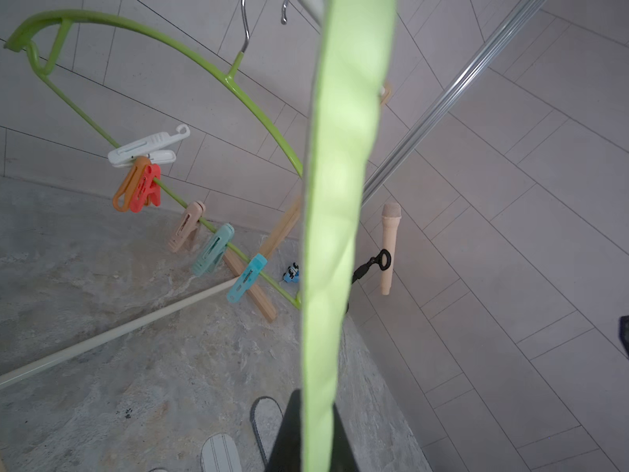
Could you work out the distance between the point at (445,118) and the point at (136,225), in millimetres? 817
distance camera the point at (385,197)
(Unit: millimetres) 857
Please tell me whether the point at (485,314) or the point at (148,348) is farther from the camera. point at (485,314)
What is the distance between the camera and the point at (445,118), in millimetres? 765
Which is more close to camera, the point at (136,225) or the point at (441,217)? point at (136,225)
